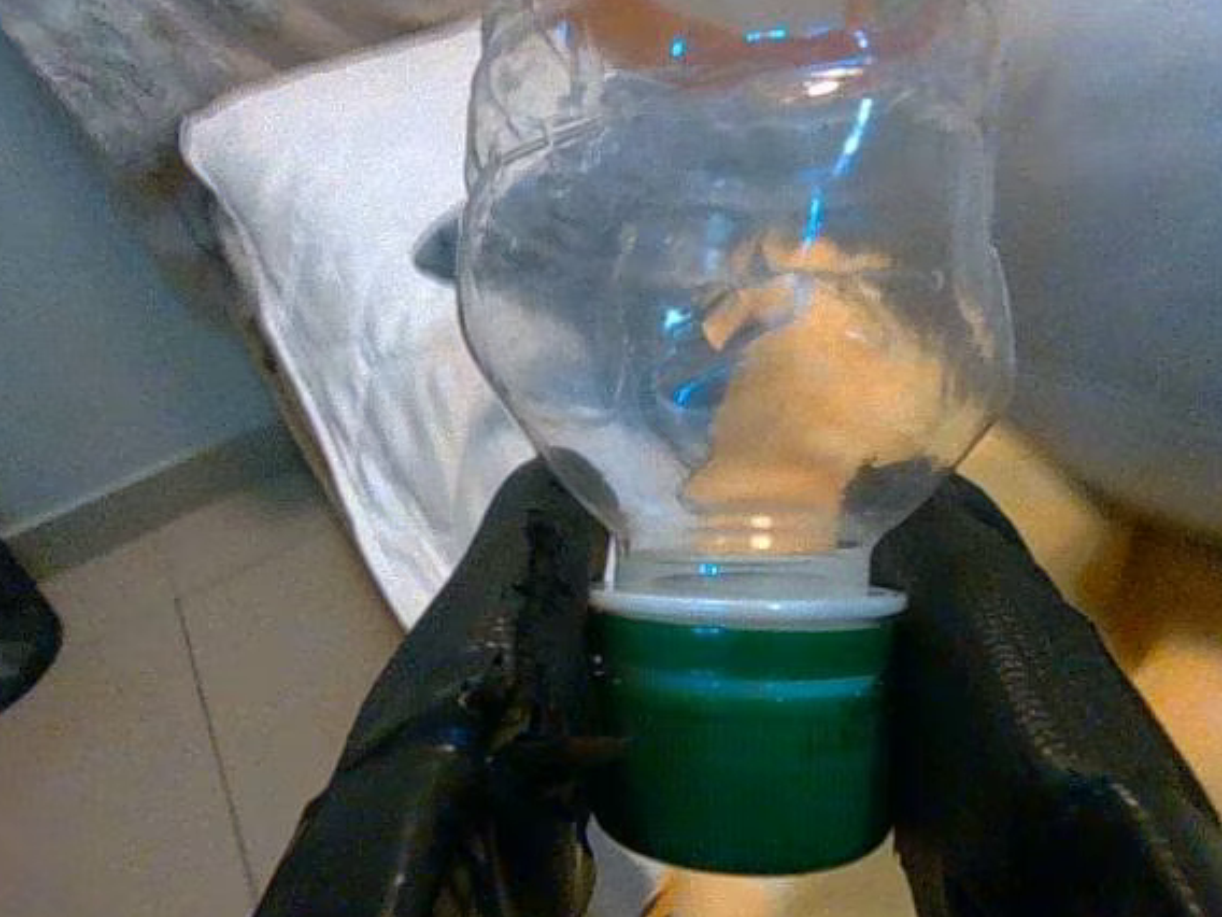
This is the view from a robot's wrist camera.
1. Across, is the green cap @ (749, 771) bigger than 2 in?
No
